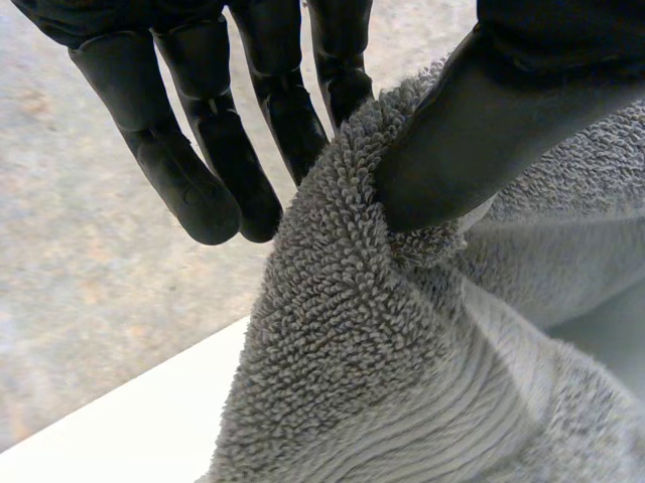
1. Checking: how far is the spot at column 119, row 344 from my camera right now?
595mm.
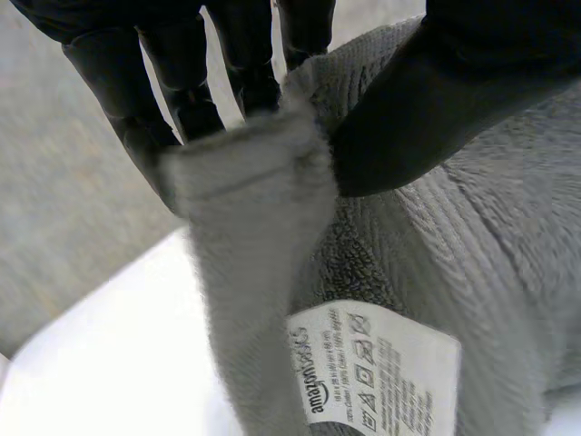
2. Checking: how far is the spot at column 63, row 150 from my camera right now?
548mm.
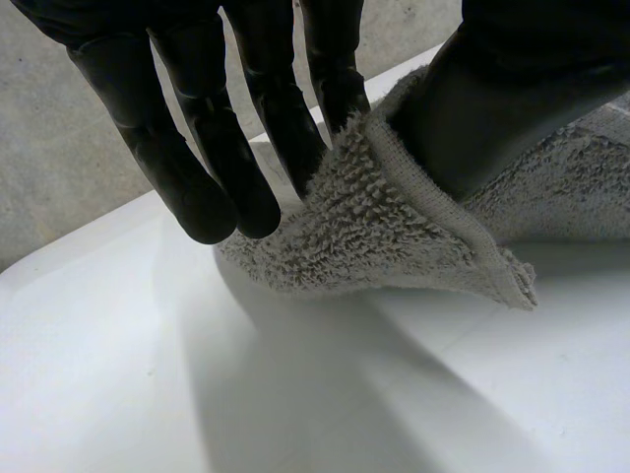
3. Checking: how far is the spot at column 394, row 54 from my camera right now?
688mm.
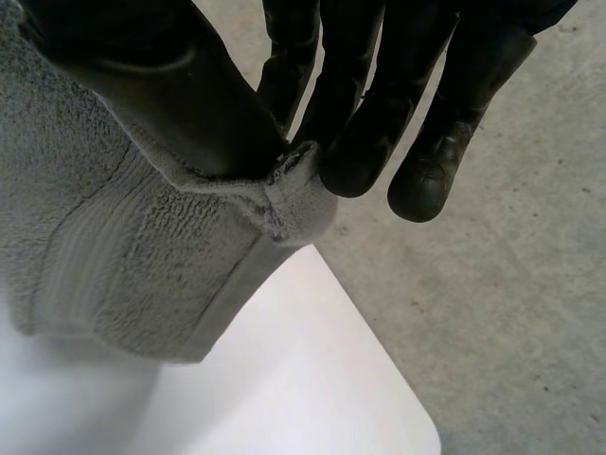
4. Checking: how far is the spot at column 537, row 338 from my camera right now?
623mm.
